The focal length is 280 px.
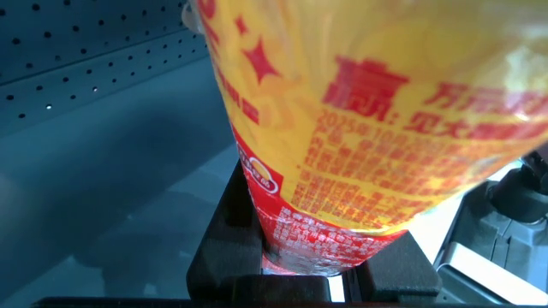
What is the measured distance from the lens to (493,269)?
0.348m

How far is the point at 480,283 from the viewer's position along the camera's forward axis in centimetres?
33.5

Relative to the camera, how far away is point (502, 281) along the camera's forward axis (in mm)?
340

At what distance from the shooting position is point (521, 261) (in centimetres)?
36.6

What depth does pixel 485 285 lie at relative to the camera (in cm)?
33.4

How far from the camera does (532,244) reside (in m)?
0.384

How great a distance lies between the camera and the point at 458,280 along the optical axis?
0.341 meters
